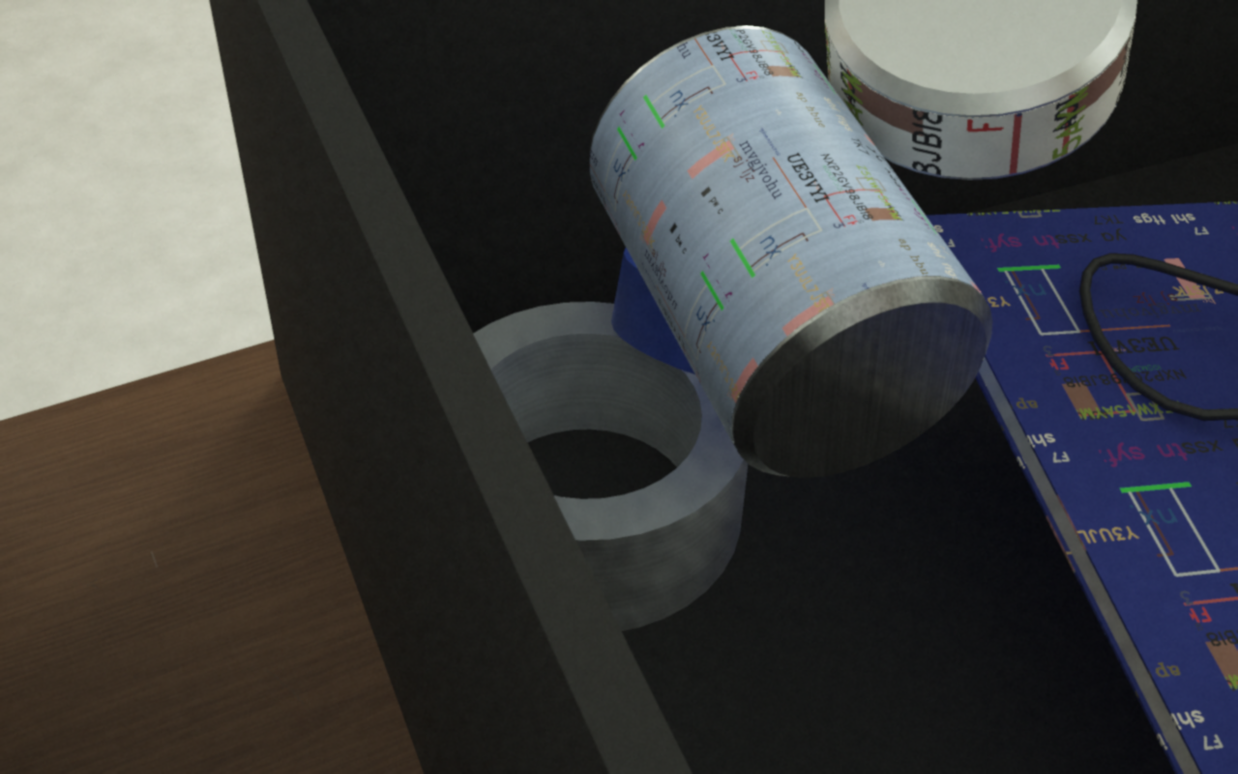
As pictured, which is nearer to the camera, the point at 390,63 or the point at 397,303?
the point at 397,303

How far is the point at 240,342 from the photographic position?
1.872 meters

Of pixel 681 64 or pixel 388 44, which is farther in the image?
pixel 388 44

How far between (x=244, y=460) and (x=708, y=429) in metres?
0.175

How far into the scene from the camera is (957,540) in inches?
20.86

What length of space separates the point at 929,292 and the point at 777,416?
0.048 metres

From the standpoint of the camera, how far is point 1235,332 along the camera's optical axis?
0.492 metres

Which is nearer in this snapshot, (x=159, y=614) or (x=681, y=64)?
(x=681, y=64)

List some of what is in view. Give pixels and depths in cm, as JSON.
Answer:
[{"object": "can", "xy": [785, 254], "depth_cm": 37.5}]

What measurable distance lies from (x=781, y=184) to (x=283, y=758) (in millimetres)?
233

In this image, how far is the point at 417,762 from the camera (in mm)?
467

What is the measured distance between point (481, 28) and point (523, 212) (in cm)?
8.1

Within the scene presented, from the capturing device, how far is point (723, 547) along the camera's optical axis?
507 millimetres

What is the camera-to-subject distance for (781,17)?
0.549 meters

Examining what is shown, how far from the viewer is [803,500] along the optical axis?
0.541 metres

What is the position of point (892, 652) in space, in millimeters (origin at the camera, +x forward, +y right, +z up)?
(496, 89, -86)

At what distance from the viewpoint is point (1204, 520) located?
432 mm

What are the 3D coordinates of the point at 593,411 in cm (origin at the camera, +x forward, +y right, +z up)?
(55.8, -0.9, -0.9)
